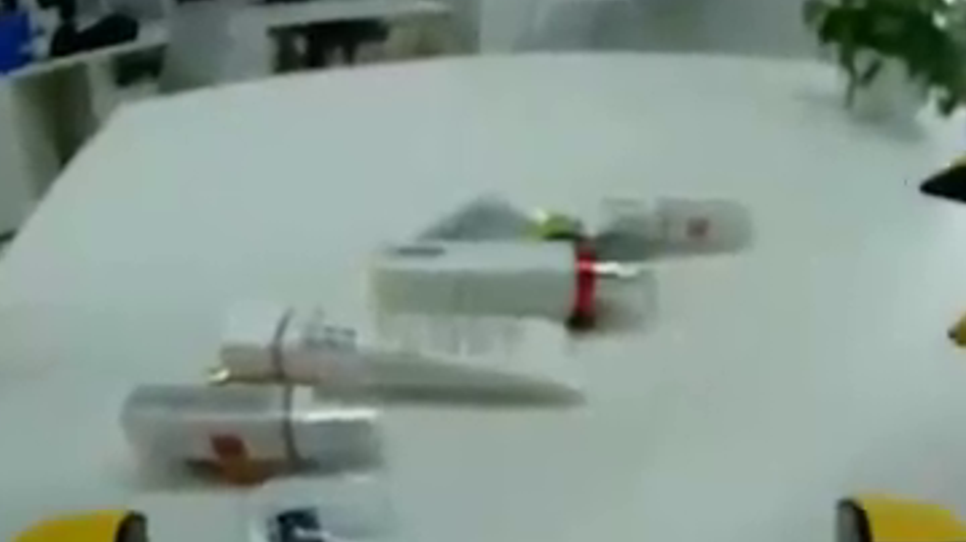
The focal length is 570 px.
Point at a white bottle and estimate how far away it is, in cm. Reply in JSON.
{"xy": [481, 358], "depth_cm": 28.7}
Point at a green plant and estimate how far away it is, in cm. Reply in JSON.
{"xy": [897, 17], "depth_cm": 74.5}
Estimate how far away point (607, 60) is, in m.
1.15
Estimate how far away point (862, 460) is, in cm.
23.4
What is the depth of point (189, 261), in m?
0.40
